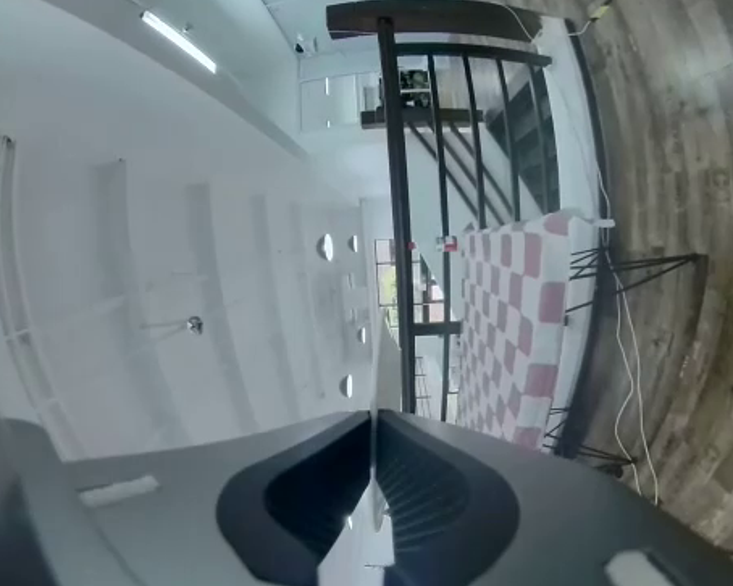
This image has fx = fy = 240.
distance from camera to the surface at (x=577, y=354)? 1077 mm
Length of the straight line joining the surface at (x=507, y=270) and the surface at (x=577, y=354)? 1010 mm
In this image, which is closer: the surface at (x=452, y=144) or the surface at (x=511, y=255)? The surface at (x=511, y=255)
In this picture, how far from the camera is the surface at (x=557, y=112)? 967 mm
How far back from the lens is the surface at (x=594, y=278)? 955 mm
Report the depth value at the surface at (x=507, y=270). 597 mm
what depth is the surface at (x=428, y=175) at 2478 mm
